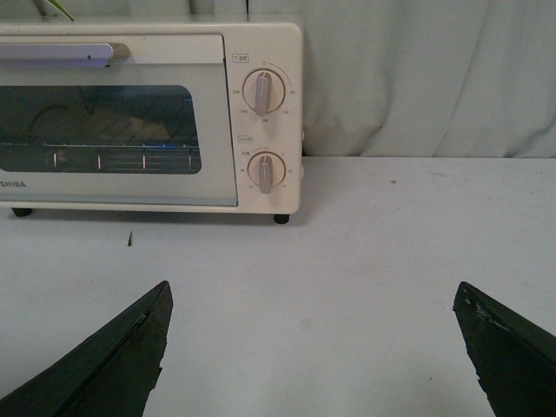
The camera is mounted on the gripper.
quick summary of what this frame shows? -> A cream Toshiba toaster oven with two dials sits at the left of a white surface in front of a pale curtain, with two dark gripper fingers at the bottom edges.
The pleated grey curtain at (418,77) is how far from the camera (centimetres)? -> ~47.3 centimeters
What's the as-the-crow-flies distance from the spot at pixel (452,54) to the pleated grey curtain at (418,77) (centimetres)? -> ~4.8 centimeters
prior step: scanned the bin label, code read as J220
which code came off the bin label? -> J220
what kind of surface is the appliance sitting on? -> a plain white tabletop
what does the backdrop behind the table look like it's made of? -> draped fabric
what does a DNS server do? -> It translates domain names into IP addresses.
